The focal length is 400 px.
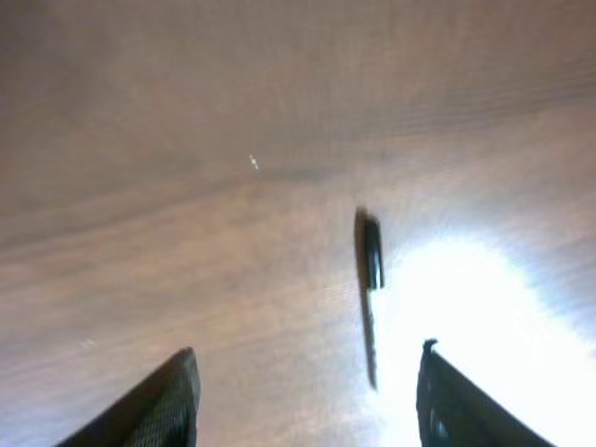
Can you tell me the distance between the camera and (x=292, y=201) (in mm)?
275

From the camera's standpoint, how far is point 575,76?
0.277 meters

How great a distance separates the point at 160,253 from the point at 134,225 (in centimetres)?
2.5

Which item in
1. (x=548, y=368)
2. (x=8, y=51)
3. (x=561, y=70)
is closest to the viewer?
(x=8, y=51)

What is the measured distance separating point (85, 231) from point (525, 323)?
0.326m

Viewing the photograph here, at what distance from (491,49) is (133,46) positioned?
0.771ft

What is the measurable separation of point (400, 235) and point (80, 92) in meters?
0.230

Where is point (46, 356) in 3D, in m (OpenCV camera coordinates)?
(-0.172, 0.091, 0.278)

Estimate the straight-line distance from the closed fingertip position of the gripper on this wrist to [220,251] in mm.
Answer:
190

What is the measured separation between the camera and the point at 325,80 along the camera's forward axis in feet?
0.866

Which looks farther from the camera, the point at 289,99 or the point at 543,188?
the point at 543,188

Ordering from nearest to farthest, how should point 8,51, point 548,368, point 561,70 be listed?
1. point 8,51
2. point 561,70
3. point 548,368

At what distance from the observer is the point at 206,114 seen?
0.261 metres

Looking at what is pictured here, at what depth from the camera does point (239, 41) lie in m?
0.256

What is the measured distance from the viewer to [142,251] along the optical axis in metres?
0.272

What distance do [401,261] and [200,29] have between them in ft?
0.672

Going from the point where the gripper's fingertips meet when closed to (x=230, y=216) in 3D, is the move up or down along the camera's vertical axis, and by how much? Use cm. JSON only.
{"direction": "up", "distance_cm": 3.9}

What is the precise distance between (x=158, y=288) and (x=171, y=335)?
0.035m

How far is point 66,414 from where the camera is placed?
28.6 centimetres

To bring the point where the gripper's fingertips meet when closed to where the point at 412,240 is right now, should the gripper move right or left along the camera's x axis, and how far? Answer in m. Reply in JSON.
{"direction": "right", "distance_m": 0.080}

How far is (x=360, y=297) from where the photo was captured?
29.0cm

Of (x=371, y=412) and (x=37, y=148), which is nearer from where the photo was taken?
(x=37, y=148)

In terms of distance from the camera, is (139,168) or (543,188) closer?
(139,168)

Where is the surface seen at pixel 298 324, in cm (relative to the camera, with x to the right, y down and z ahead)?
(0.1, 7.3, 29.0)

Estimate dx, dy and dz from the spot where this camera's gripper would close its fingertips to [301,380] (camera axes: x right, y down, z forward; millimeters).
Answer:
(0, 81, 202)

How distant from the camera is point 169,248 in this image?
27.3 centimetres

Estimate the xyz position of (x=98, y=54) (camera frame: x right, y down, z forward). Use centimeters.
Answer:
(-12.3, -10.5, 25.0)
